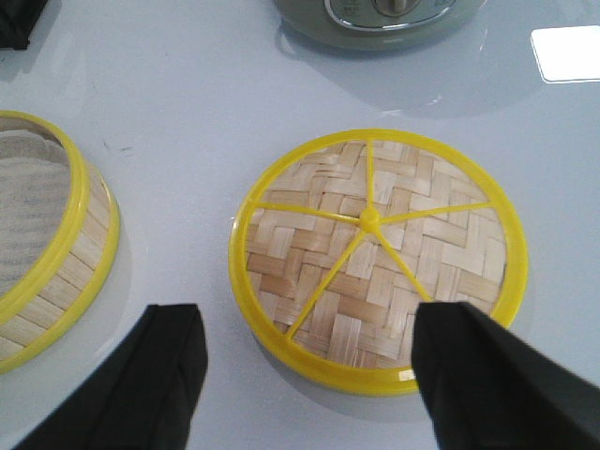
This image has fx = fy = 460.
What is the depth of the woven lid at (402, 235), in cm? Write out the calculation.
True span ≈ 21.7 cm
Edges: (257, 336), (487, 176)
Span in the image = √((487 − 257)² + (336 − 176)²) = 280 px
Depth = focal length × true span ÷ span in the image = 460 × 21.7 ÷ 280 = 35.6 cm
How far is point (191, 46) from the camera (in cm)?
52.7
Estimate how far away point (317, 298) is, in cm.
32.3
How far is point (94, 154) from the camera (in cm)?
45.9
